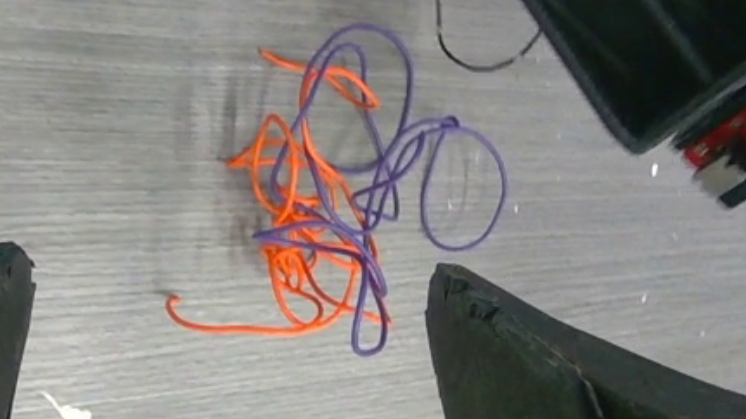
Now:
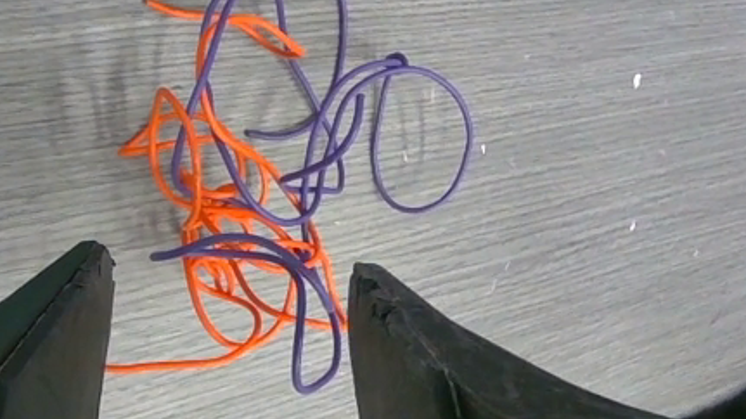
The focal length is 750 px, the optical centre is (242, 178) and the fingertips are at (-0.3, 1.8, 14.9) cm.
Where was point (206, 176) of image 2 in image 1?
[297, 186]
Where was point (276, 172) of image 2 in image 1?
[348, 192]
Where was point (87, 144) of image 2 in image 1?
[201, 156]
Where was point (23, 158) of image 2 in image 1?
[152, 159]
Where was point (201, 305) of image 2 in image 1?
[276, 295]
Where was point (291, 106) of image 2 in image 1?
[362, 149]
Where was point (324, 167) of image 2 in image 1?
[385, 196]
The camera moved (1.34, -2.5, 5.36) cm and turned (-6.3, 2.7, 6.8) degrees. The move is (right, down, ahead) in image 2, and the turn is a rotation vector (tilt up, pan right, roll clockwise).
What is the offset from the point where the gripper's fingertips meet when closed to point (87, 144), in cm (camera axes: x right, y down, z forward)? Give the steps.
Match in image 1: (201, 156)
Lens distortion: small
With the camera's turn undone = (201, 156) rotated by (6.3, -2.7, -6.8) degrees = (158, 80)
Disparity in x = 158 - 87 = 71 px
Pixels from centre = 158 - 242 = -84 px
Depth = (focal length * move right - pixels from centre * move ahead) / disparity = (750 * 1.34 - (-84) * 5.36) / 71 = (1005 - (-450.24)) / 71 = 1455.24 / 71 = 20.5 cm
Right of the camera = (x - centre x) * depth / focal length = (87 - 242) * 20.5 / 750 = -4.2 cm
Down from the camera = (y - centre y) * depth / focal length = (144 - 178) * 20.5 / 750 = -0.9 cm
Offset = (right, down, depth) - fingertips = (-4.2, -0.9, 20.5) - (-0.3, 1.8, 14.9) = (-3.9, -2.7, 5.6) cm
Between the fingers? no
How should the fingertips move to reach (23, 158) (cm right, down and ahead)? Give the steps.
Match in image 1: (152, 159)
Lens distortion: small
With the camera's turn undone = (152, 159) rotated by (6.3, -2.7, -6.8) degrees = (108, 89)
Disparity in x = 108 - 23 = 85 px
Pixels from centre = 108 - 242 = -134 px
Depth = (focal length * move right - pixels from centre * move ahead) / disparity = (750 * 1.34 - (-134) * 5.36) / 85 = (1005 - (-718.24)) / 85 = 1723.24 / 85 = 20.3 cm
Right of the camera = (x - centre x) * depth / focal length = (23 - 242) * 20.3 / 750 = -5.9 cm
Down from the camera = (y - centre y) * depth / focal length = (158 - 178) * 20.3 / 750 = -0.5 cm
Offset = (right, down, depth) - fingertips = (-5.9, -0.5, 20.3) - (-0.3, 1.8, 14.9) = (-5.6, -2.3, 5.4) cm
Between the fingers? no
